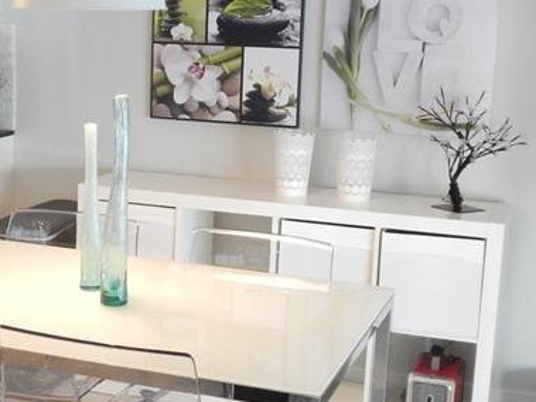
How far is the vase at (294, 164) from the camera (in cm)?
374.5
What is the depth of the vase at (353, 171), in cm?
363.2
